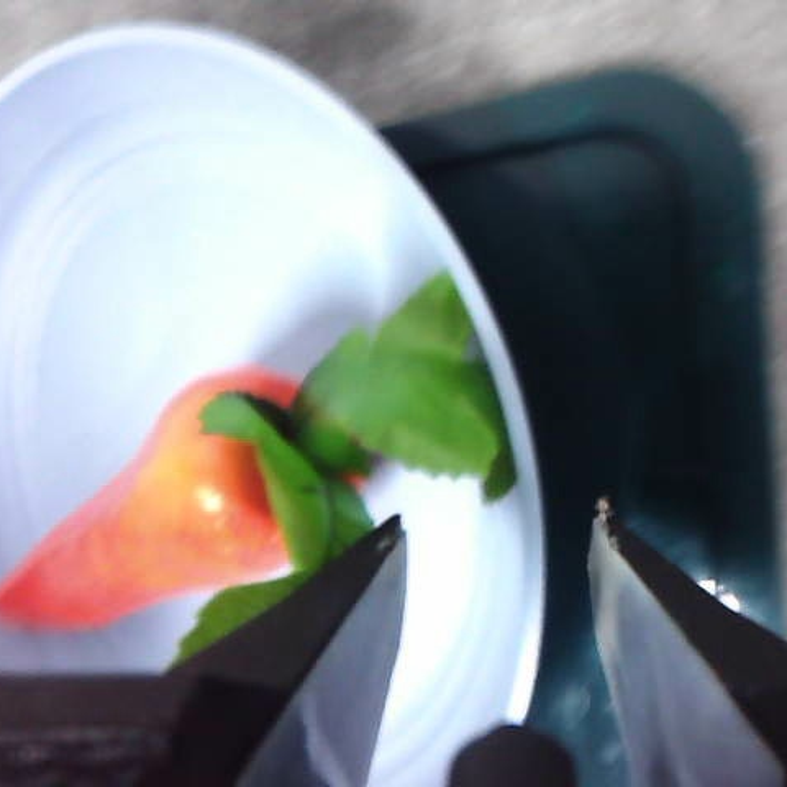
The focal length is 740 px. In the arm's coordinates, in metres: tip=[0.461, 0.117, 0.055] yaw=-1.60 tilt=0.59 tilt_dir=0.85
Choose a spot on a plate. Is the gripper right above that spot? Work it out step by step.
Plate: at (186, 213)
Where the gripper would land: (530, 556)
Error right in the image ≈ -0.098 m
Error up in the image ≈ 0.072 m
Image right, in the arm's axes = (cos(yaw), sin(yaw)) = (cos(-1.60), sin(-1.60)) = (-0.029, -1.000)
Image up, in the arm's axes = (-sin(yaw), cos(yaw)) = (1.000, -0.029)
Move = error right × image right + error up × image up = -0.098 × (-0.029, -1.000) + 0.072 × (1.000, -0.029) = (0.075, 0.096) m
New position = tip + move = (0.461, 0.117) + (0.075, 0.096) = (0.536, 0.213) m
Distance to move = √(0.075² + 0.096²) = 0.122 m
Lined up (within 0.02 m)? 0.122 ≥ 0.02, so no
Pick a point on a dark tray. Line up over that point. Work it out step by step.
Dark tray: at (597, 195)
Where the gripper would land: (530, 556)
Error right in the image ≈ 0.005 m
Error up in the image ≈ 0.068 m
Image right, in the arm's axes = (cos(yaw), sin(yaw)) = (cos(-1.60), sin(-1.60)) = (-0.029, -1.000)
Image up, in the arm's axes = (-sin(yaw), cos(yaw)) = (1.000, -0.029)
Move = error right × image right + error up × image up = 0.005 × (-0.029, -1.000) + 0.068 × (1.000, -0.029) = (0.068, -0.007) m
New position = tip + move = (0.461, 0.117) + (0.068, -0.007) = (0.529, 0.110) m
Distance to move = √(0.068² + (-0.007)²) = 0.068 m
Lined up already (within 0.02 m)? 0.068 ≥ 0.02, so no
